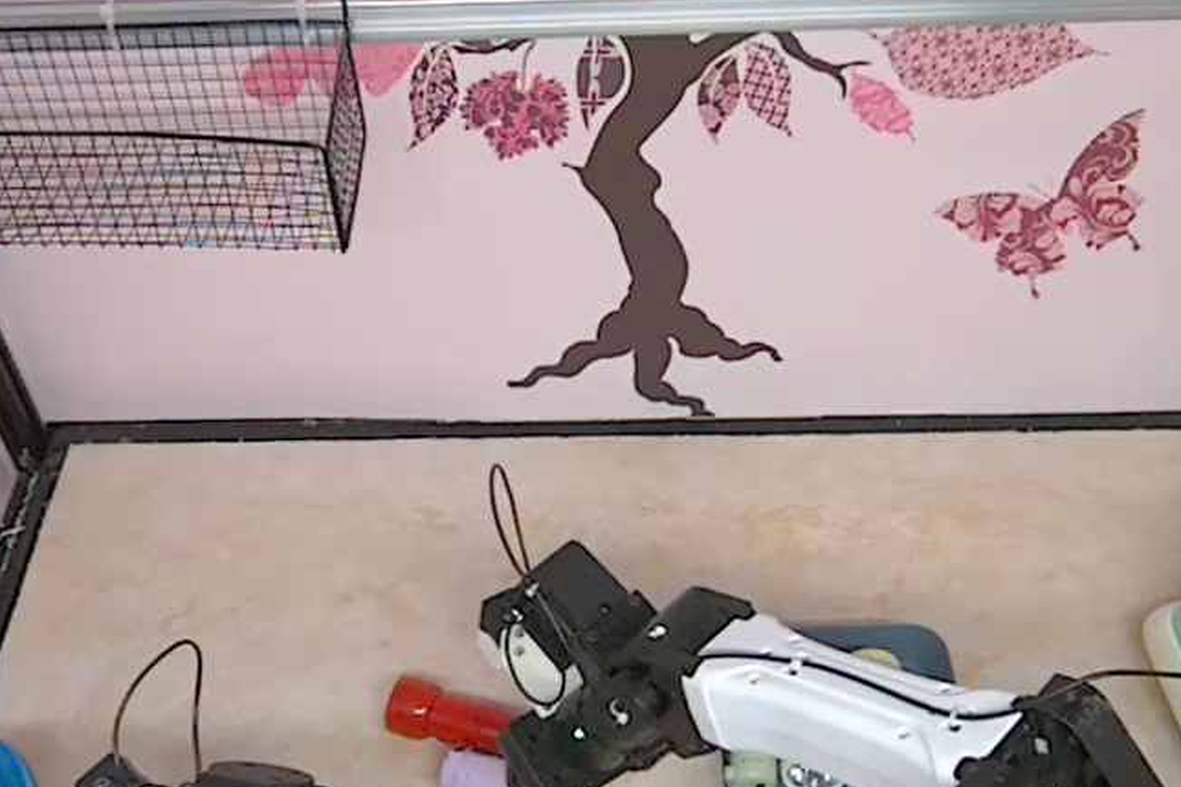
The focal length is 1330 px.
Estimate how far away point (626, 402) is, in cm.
125.9
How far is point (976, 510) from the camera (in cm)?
117.5
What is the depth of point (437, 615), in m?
1.105
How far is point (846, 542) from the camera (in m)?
1.159
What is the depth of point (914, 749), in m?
0.605
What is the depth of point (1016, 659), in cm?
107.5
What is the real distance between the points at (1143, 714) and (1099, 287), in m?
0.387
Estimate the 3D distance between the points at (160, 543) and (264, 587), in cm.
11.0
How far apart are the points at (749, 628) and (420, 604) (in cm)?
45.5
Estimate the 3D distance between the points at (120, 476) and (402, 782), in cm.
43.6
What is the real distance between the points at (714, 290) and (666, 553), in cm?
24.5
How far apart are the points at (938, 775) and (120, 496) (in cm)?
85.6
